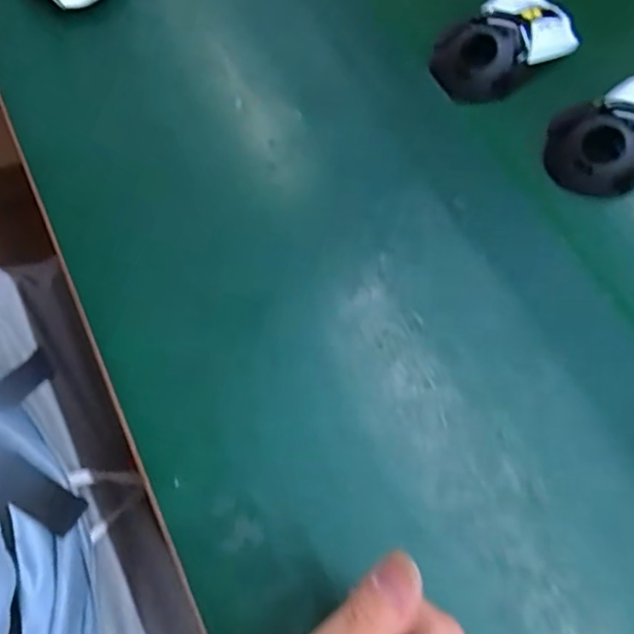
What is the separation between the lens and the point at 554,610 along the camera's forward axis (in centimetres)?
31.9

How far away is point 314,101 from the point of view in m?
0.445

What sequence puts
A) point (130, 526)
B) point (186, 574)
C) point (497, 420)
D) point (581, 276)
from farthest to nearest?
point (130, 526)
point (581, 276)
point (497, 420)
point (186, 574)

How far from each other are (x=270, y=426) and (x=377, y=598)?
0.117m

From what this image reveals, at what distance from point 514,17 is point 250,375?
0.322m

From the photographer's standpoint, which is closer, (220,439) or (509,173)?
(220,439)

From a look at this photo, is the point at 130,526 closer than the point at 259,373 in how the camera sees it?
No

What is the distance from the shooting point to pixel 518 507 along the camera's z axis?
0.337 m

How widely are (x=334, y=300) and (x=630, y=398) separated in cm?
18.4

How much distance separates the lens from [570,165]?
1.323 ft

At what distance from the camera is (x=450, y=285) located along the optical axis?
37.6 centimetres

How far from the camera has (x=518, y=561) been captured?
1.071 ft

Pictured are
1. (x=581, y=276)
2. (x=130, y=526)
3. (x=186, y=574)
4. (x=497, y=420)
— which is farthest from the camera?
(x=130, y=526)

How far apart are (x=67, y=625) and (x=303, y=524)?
156 mm

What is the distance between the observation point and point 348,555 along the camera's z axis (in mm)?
318

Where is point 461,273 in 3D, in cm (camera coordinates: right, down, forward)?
(9.1, -2.9, 37.9)

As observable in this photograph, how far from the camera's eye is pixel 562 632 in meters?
0.316

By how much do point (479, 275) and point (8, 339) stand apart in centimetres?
35.8

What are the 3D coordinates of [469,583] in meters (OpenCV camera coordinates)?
(0.078, 0.137, 0.320)

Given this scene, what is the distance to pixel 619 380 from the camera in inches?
14.53

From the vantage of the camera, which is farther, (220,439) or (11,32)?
(11,32)

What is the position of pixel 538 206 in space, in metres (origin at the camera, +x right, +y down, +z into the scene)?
(0.149, -0.076, 0.403)

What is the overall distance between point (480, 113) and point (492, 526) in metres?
0.282
